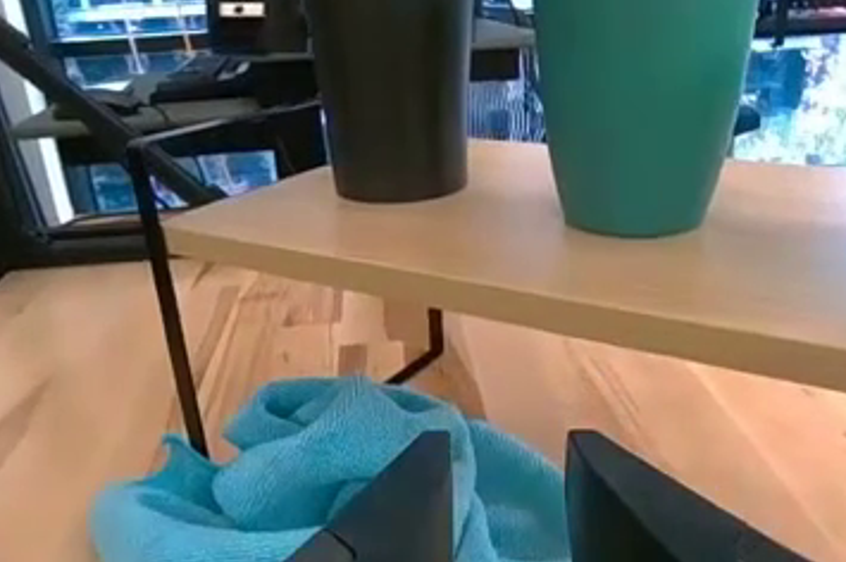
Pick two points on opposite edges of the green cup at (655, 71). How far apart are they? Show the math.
Real span ≈ 6.6 cm
Endpoints: (542, 78), (744, 67)
Span in pixels = sqrt((744 - 542)^2 + (78 - 67)^2) = 202 px
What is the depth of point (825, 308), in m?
0.215
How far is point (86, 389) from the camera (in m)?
0.501
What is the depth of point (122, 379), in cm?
50.9
